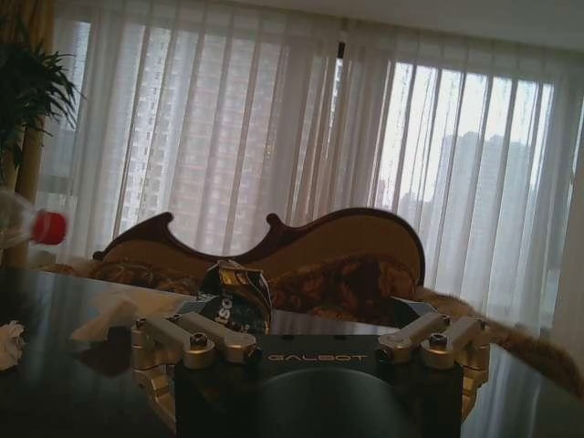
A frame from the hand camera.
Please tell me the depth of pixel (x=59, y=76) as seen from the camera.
It's roughly 1871 mm from the lens.
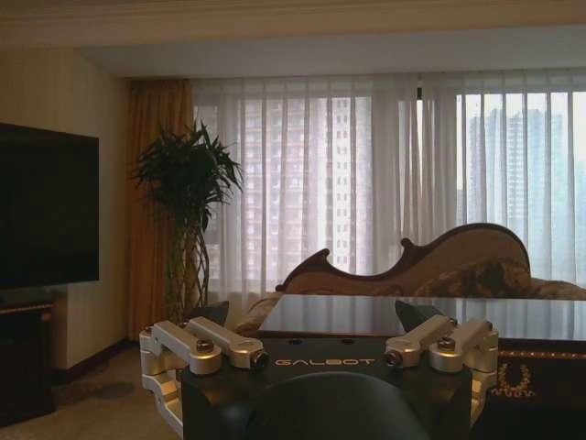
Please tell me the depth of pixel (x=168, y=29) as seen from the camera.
It's roughly 2289 mm from the lens.
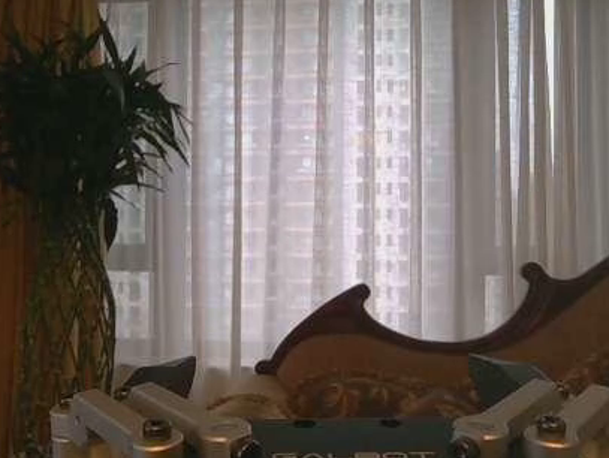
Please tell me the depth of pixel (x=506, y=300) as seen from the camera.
It's roughly 2473 mm from the lens.
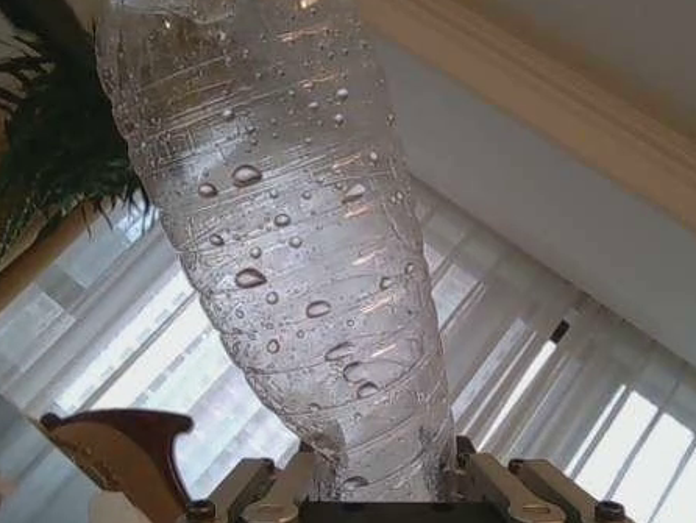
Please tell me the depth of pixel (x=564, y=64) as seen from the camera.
It's roughly 2043 mm from the lens.
